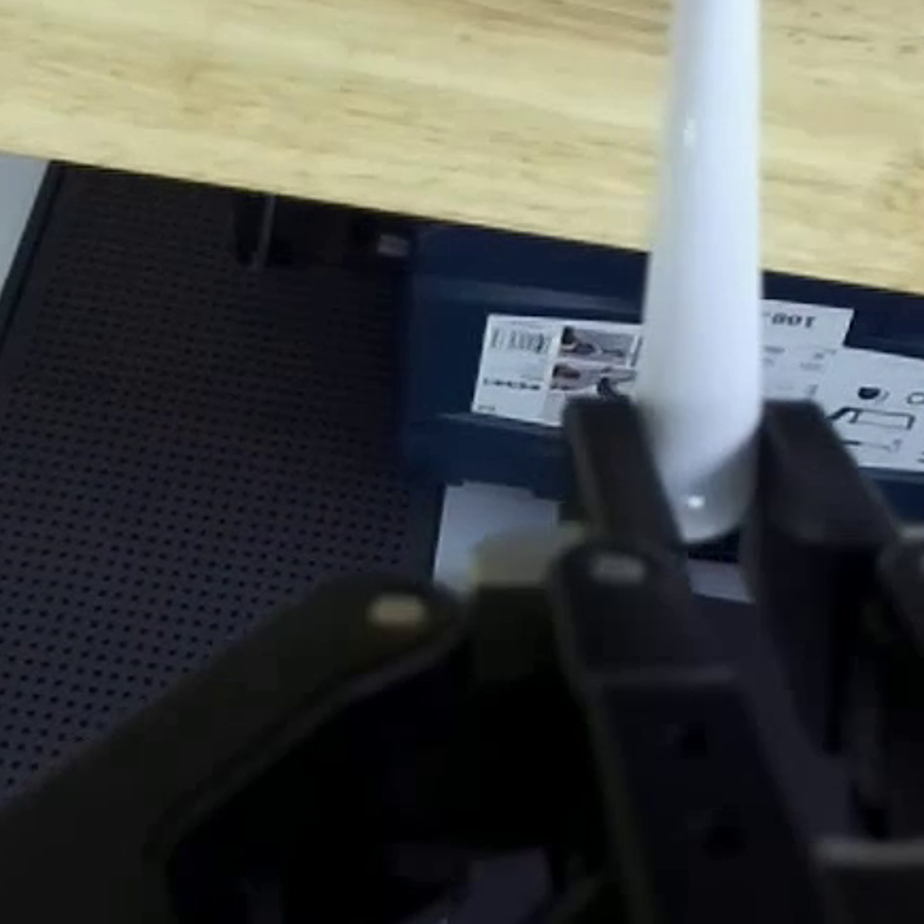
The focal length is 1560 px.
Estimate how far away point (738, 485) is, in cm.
16.1
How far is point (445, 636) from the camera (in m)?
0.117
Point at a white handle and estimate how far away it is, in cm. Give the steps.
Location: (704, 323)
Endpoints: (651, 244), (759, 244)
Span in pixels = 759 - 651 = 108 px
Physical span ≈ 1.1 cm
Depth = focal length × physical span / span in pixels = 1560 × 1.1 / 108 = 15.9 cm
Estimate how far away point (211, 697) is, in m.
0.110
